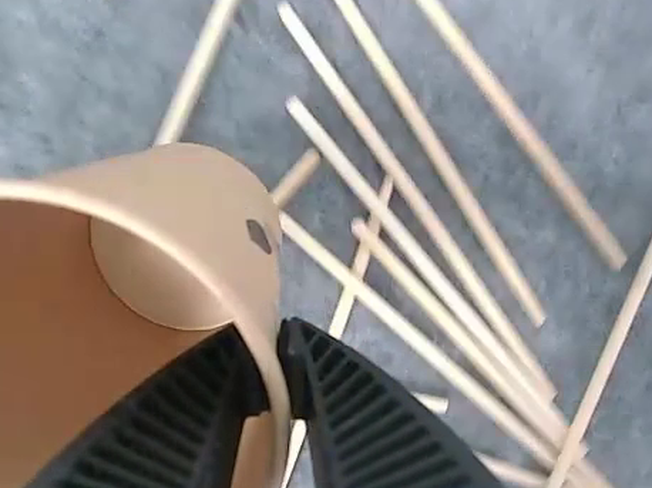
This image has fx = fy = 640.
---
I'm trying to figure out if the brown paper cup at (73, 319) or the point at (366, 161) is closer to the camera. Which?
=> The brown paper cup at (73, 319).
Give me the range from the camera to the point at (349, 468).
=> 9.2 cm.
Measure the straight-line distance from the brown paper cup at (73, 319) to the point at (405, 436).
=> 11.4 cm.
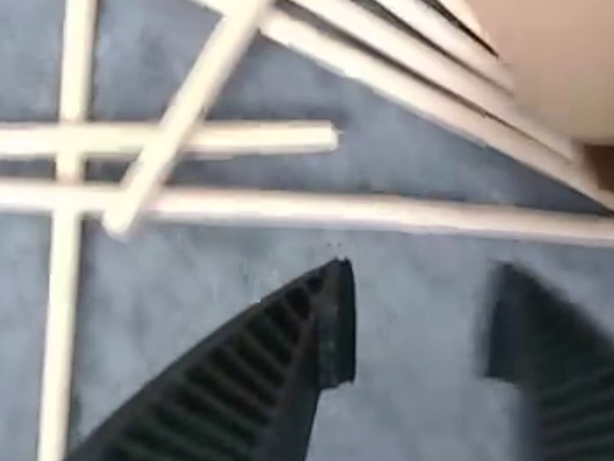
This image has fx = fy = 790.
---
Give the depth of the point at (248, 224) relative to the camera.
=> 18.3 cm.
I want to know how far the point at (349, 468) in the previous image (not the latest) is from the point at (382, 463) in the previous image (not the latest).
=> 0.5 cm.
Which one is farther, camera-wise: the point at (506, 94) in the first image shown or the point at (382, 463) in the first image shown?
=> The point at (506, 94) in the first image shown.
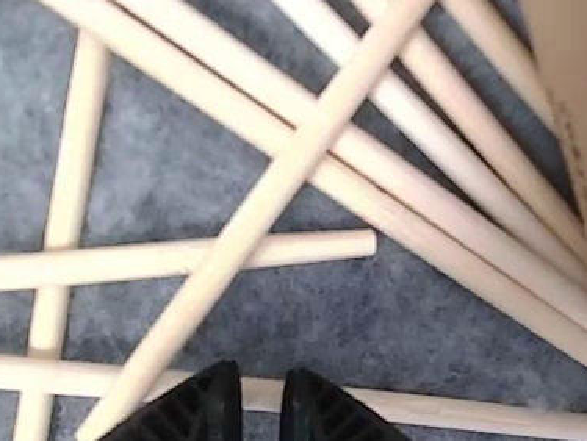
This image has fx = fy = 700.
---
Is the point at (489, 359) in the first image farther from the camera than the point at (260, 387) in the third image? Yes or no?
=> Yes.
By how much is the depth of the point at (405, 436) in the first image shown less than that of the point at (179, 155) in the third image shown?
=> 2.4 cm.
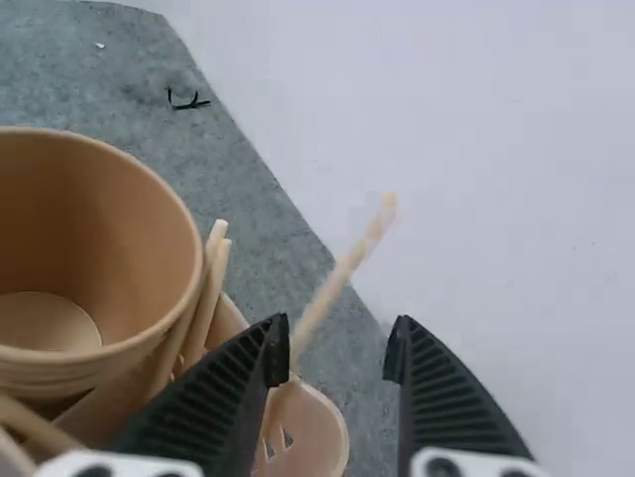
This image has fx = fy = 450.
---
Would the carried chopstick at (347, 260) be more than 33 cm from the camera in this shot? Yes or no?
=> Yes.
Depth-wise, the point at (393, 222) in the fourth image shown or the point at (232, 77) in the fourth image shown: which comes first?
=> The point at (393, 222) in the fourth image shown.
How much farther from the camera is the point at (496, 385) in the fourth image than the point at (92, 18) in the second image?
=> 20.2 cm.
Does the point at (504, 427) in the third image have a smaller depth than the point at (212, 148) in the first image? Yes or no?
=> Yes.
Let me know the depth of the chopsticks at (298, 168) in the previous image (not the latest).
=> 11.6 cm.
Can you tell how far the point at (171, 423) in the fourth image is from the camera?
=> 8.3 cm.
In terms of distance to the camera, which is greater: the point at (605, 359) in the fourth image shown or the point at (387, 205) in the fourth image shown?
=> The point at (387, 205) in the fourth image shown.
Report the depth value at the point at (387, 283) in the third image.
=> 12.8 cm.
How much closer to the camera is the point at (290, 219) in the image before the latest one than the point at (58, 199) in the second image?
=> 5.2 cm.
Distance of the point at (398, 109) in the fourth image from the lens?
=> 37.8 cm.
